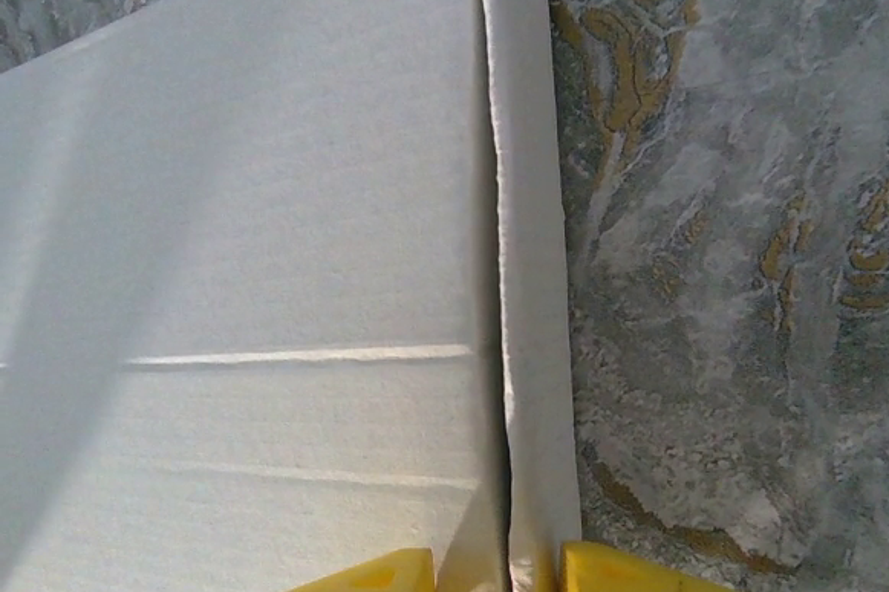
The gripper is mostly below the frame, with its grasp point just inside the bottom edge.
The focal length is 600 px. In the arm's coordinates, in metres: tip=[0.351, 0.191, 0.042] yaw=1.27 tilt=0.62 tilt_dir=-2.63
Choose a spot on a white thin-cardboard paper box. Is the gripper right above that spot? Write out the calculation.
White thin-cardboard paper box: pixel (283, 328)
Going straight down, the gripper lands at: (512, 562)
Gap right in the picture ≈ -0.070 m
Gap up in the picture ≈ 0.040 m
Picture right, in the arm's axes = (cos(yaw), sin(yaw)) = (cos(1.27), sin(1.27)) = (0.296, 0.955)
Picture up, in the arm's axes = (-sin(yaw), cos(yaw)) = (-0.955, 0.296)
Move = gap right · picture right + gap up · picture up = -0.070 · (0.296, 0.955) + 0.040 · (-0.955, 0.296) = (-0.059, -0.055) m
Target = tip + move = (0.351, 0.191) + (-0.059, -0.055) = (0.292, 0.136) m
Distance to move = √((-0.059)² + (-0.055)²) = 0.081 m
Lined up (within 0.02 m)? 0.081 ≥ 0.02, so no
